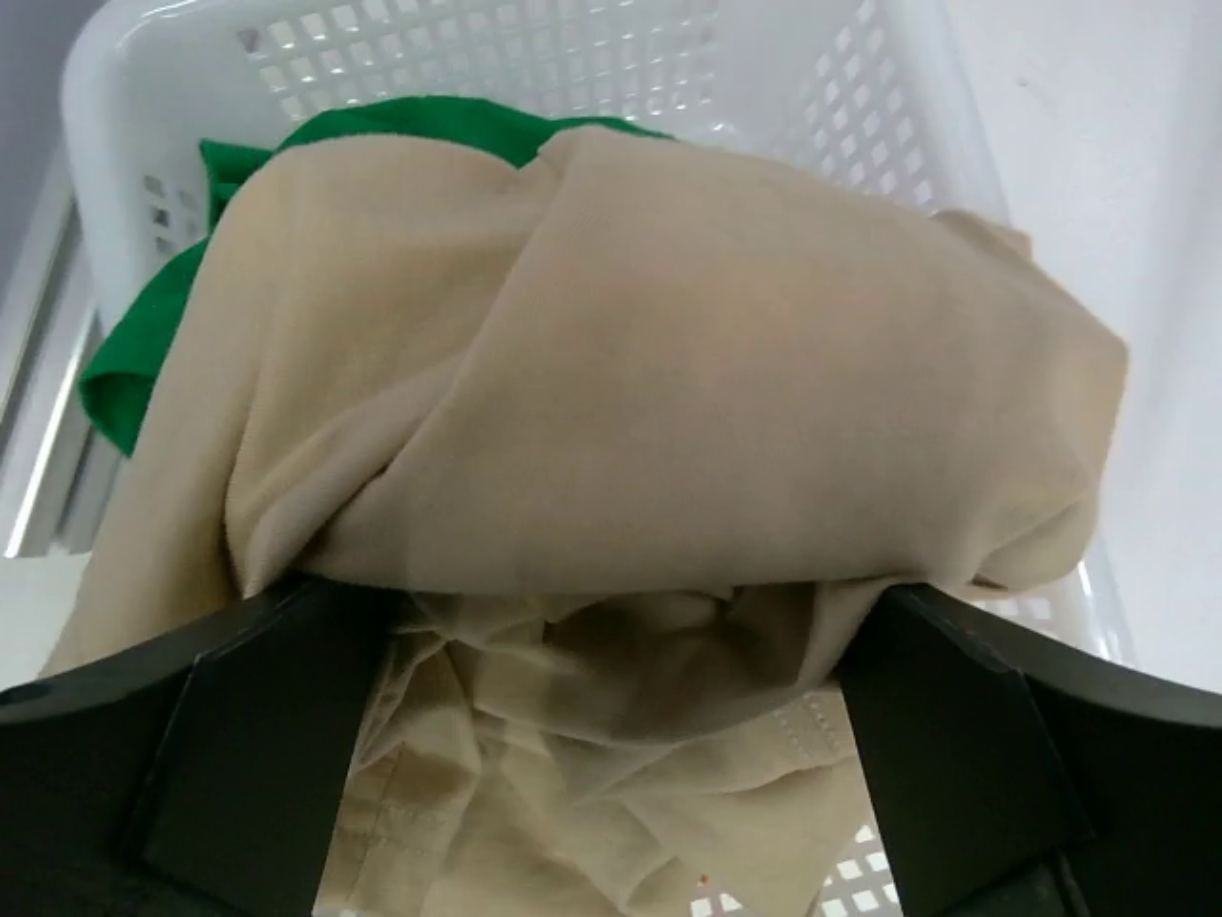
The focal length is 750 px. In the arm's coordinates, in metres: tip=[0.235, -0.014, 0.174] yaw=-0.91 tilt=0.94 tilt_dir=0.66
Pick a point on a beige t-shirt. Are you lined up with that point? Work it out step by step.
Beige t-shirt: pixel (688, 384)
Going straight down, the gripper lands at: (604, 562)
Offset right in the picture ≈ 0.012 m
Offset up in the picture ≈ 0.027 m
Picture right, in the arm's axes = (cos(yaw), sin(yaw)) = (cos(-0.91), sin(-0.91)) = (0.614, -0.790)
Picture up, in the arm's axes = (-sin(yaw), cos(yaw)) = (0.790, 0.614)
Move = offset right × picture right + offset up × picture up = 0.012 × (0.614, -0.790) + 0.027 × (0.790, 0.614) = (0.029, 0.007) m
Goal = tip + move = (0.235, -0.014) + (0.029, 0.007) = (0.264, -0.007) m
Distance to move = √(0.029² + 0.007²) = 0.030 m
Lined up (within 0.02 m)? 0.030 ≥ 0.02, so no
